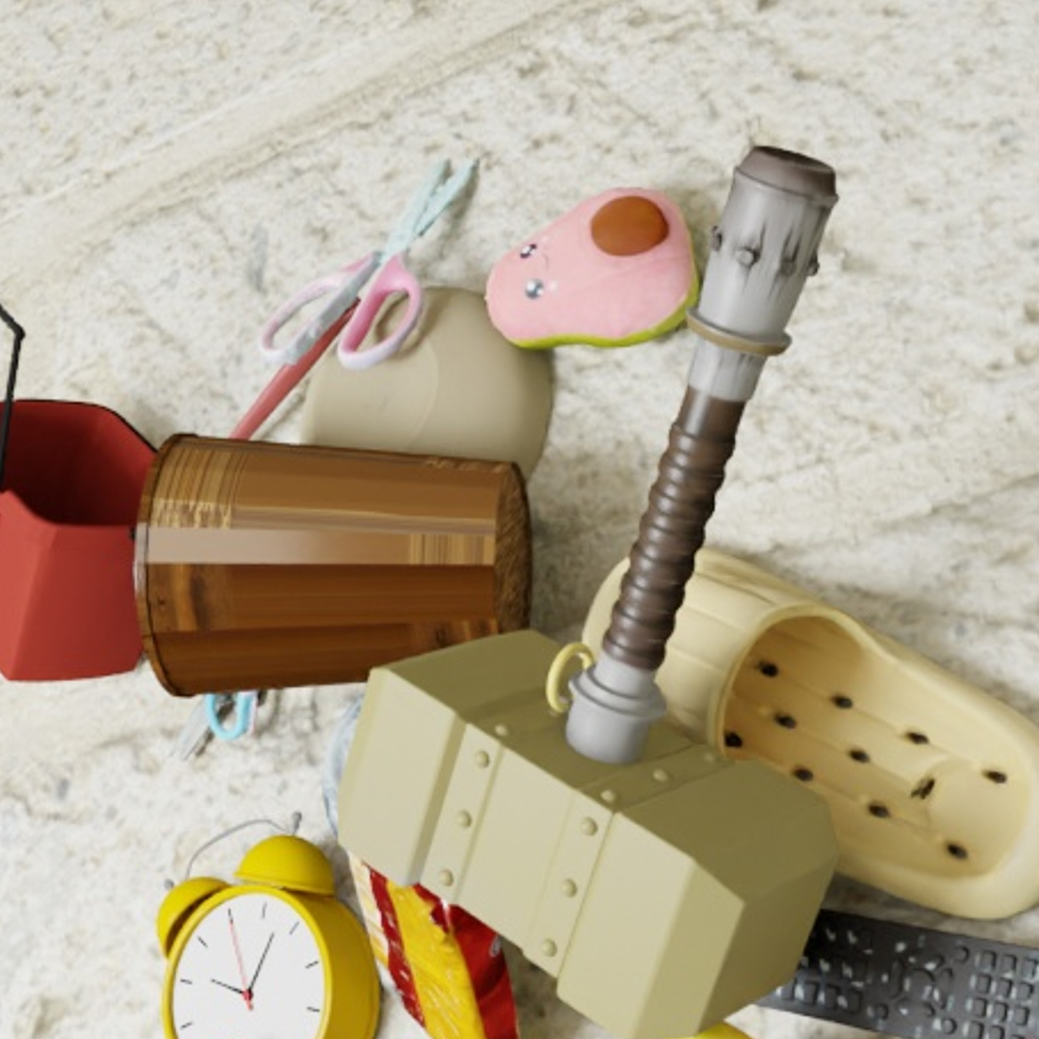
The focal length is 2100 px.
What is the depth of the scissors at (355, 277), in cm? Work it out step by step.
Edges: (266, 357), (479, 165)
True size parallel to the image plane ≈ 15.4 cm
Apparent size = sqrt((479 - 266)^2 + (357 - 165)^2) = 287 px
Depth = focal length * true size / apparent size = 2100 * 15.4 / 287 = 112.7 cm
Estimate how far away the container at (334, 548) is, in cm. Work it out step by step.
Edges: (134, 564), (531, 564)
True size parallel to the image plane ≈ 19.3 cm
Apparent size = 531 - 134 = 397 px
Depth = focal length * true size / apparent size = 2100 * 19.3 / 397 = 102.1 cm
